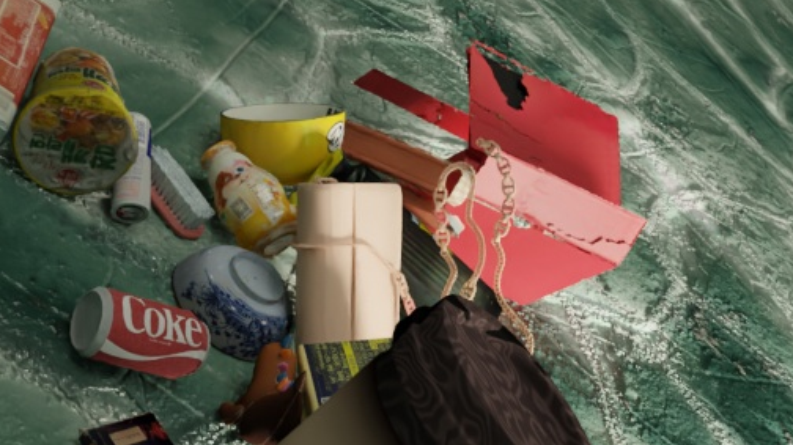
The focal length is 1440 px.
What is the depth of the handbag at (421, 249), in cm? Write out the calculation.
Edges: (287, 232), (506, 230)
Actual span across the view ≈ 18.0 cm
Span in pixels = √((506 − 287)² + (232 − 230)²) = 219 px
Depth = focal length × actual span / span in pixels = 1440 × 18.0 / 219 = 118.4 cm
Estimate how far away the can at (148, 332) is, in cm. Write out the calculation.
Edges: (71, 316), (208, 353)
Actual span across the view ≈ 10.6 cm
Span in pixels = √((208 − 71)² + (353 − 316)²) = 142 px
Depth = focal length × actual span / span in pixels = 1440 × 10.6 / 142 = 107.5 cm
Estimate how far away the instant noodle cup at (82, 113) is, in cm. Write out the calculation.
Edges: (73, 47), (73, 196)
Actual span across the view ≈ 12.3 cm
Span in pixels = 196 − 47 = 149 px
Depth = focal length × actual span / span in pixels = 1440 × 12.3 / 149 = 118.9 cm
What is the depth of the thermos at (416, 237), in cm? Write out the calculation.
Edges: (368, 165), (493, 315)
Actual span across the view ≈ 18.2 cm
Span in pixels = √((493 − 368)² + (315 − 165)²) = 195 px
Depth = focal length × actual span / span in pixels = 1440 × 18.2 / 195 = 134.4 cm
